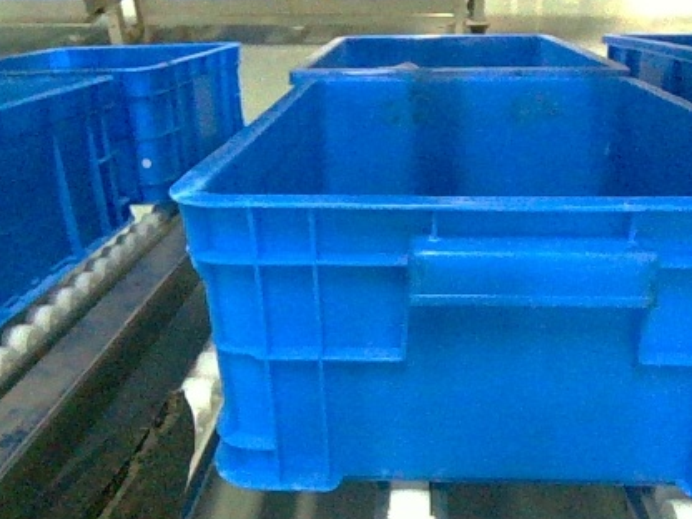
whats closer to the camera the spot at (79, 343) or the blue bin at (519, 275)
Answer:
the blue bin at (519, 275)
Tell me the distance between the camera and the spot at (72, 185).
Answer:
654 mm
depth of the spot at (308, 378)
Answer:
318 mm
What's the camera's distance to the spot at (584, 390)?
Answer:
305 mm
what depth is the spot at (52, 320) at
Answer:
568 mm
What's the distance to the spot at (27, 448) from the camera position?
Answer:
388 mm
